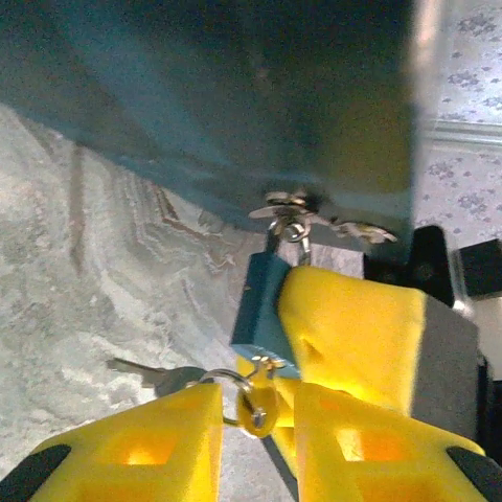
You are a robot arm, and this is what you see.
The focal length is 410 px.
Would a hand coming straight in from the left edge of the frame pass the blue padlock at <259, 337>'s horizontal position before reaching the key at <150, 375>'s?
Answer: no
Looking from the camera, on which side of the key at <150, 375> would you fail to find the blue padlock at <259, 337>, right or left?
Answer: left
